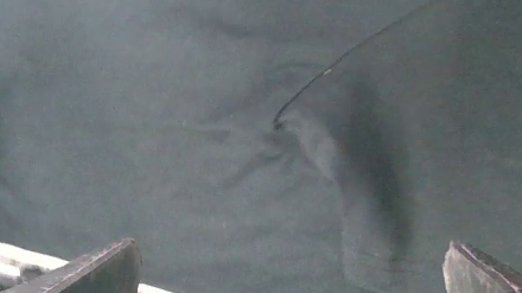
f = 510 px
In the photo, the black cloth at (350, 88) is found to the right of the gripper.
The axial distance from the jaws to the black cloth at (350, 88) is 8.8cm.
